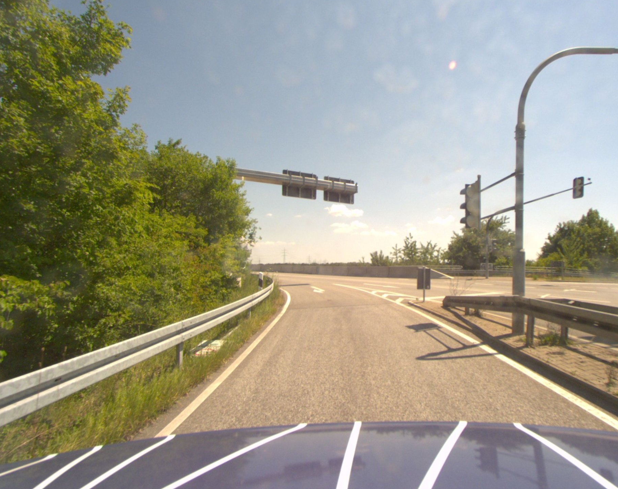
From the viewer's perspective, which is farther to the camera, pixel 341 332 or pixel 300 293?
pixel 300 293

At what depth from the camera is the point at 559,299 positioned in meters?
10.9

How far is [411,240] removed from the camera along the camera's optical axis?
112 feet

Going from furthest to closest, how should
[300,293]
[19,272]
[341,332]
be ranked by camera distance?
1. [300,293]
2. [341,332]
3. [19,272]

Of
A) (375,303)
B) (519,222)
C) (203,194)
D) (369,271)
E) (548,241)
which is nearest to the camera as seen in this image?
(519,222)

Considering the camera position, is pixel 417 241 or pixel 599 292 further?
pixel 417 241

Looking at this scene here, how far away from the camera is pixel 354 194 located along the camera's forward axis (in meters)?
25.5

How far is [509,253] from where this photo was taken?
29139mm

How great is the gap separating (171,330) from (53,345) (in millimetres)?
2866

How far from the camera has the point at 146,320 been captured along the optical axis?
20.0ft

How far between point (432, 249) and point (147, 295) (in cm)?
3406

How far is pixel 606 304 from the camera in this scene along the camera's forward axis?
9.17 meters

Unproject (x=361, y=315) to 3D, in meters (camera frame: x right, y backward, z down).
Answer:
(1.68, -9.50, 2.23)

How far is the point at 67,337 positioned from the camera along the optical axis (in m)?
4.77

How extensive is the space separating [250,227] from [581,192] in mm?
20633

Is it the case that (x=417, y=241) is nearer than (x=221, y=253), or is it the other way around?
(x=221, y=253)

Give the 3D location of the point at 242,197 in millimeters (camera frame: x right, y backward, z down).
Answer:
(-2981, -15535, -2186)

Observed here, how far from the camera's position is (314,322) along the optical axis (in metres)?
9.05

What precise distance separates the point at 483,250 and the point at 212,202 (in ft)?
91.3

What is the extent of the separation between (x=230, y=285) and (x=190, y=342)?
9230mm

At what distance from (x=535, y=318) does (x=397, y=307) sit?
650 centimetres

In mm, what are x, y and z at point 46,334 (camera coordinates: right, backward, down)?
(-3521, -4818, 1255)

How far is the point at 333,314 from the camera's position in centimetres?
1000
